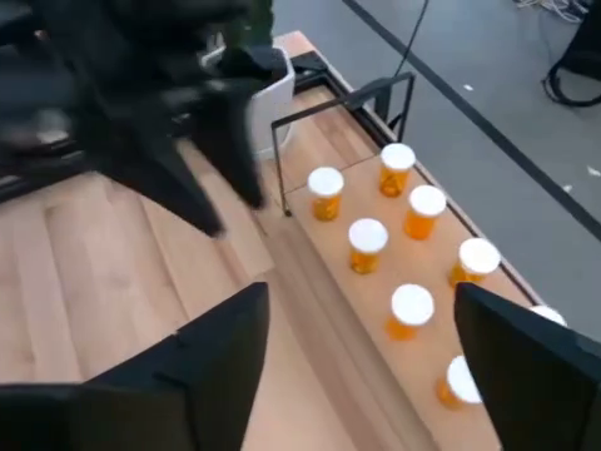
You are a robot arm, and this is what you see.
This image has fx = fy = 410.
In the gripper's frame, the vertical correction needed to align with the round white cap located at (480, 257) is 5 in down.
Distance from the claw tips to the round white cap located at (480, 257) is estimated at 15 in.
